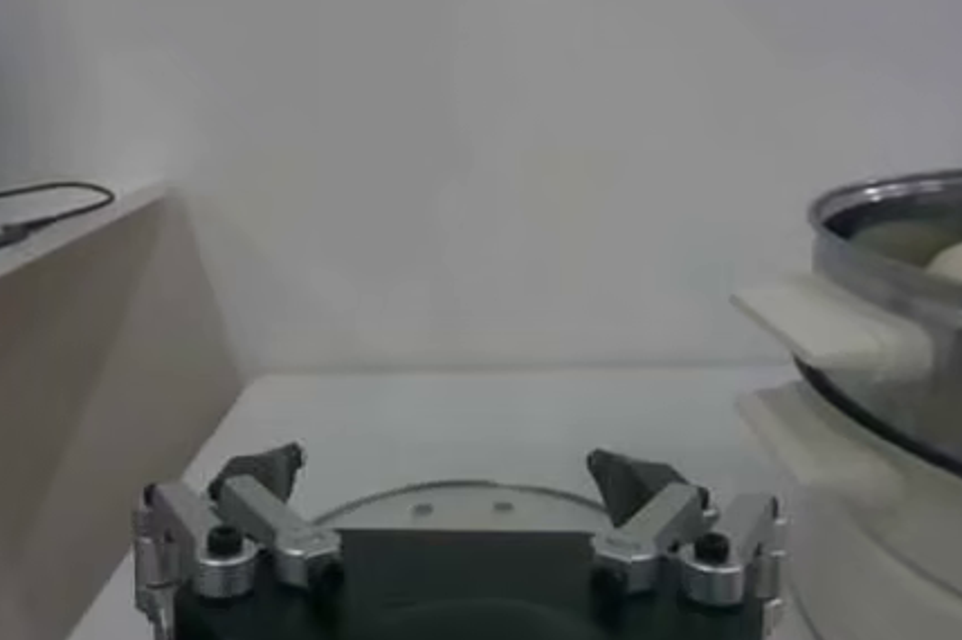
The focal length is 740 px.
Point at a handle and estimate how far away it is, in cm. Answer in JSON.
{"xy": [837, 331], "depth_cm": 29.7}
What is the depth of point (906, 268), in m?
0.285
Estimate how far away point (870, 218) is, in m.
0.407
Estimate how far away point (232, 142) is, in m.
0.704
